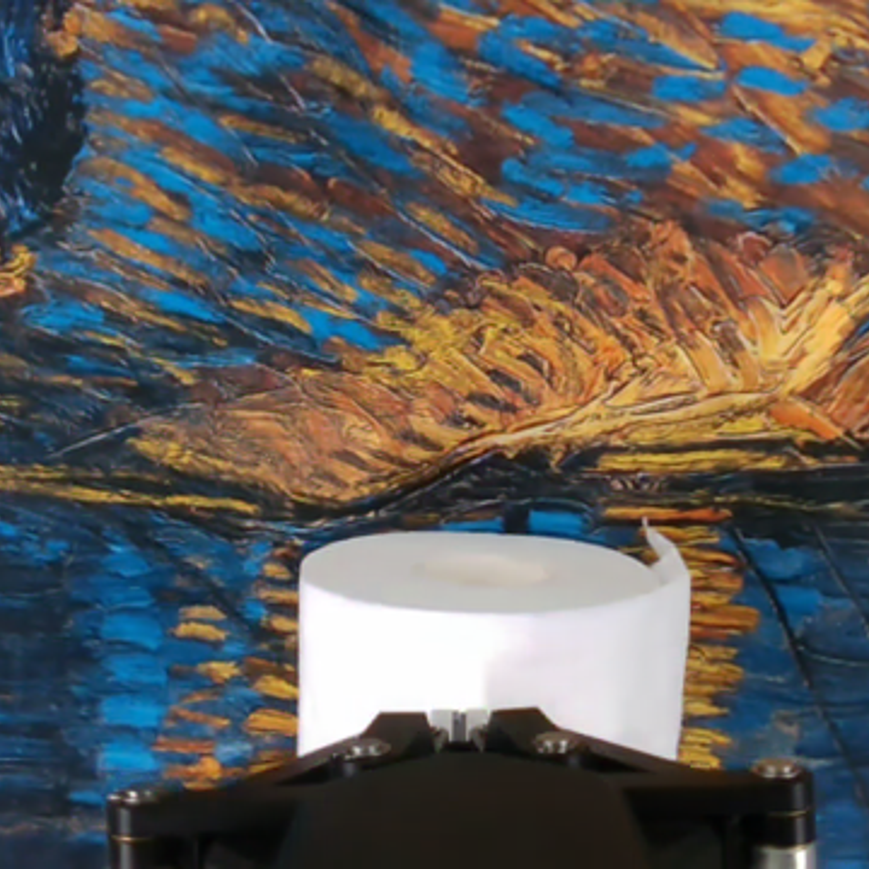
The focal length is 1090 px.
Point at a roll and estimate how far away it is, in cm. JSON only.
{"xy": [450, 619], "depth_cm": 28.8}
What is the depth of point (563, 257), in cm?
38.2
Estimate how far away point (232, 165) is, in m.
0.373
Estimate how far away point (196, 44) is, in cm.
36.9
